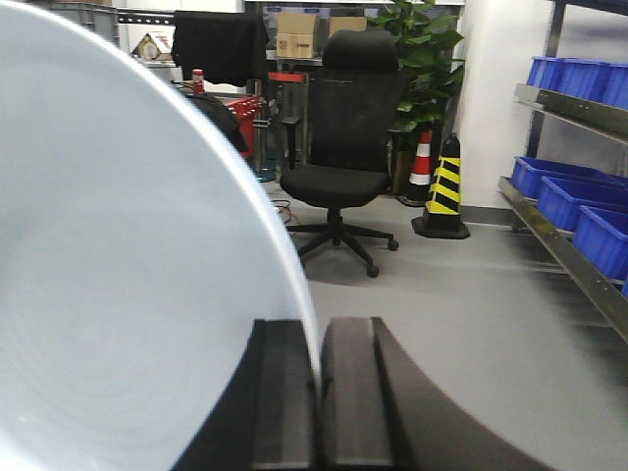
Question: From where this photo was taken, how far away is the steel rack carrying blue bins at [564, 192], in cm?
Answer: about 211.2 centimeters

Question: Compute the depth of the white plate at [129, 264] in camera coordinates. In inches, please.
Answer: about 5.7 inches

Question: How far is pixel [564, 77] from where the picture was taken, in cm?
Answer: about 216.2 centimeters

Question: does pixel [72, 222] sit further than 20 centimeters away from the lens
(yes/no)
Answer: no

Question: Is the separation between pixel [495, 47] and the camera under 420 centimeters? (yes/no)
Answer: yes

